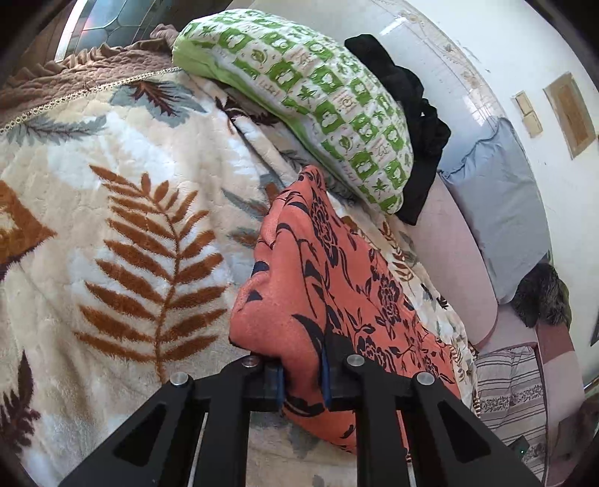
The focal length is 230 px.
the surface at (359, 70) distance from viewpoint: 28.2 centimetres
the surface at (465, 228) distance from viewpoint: 55.5 centimetres
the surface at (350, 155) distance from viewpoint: 32.8 centimetres
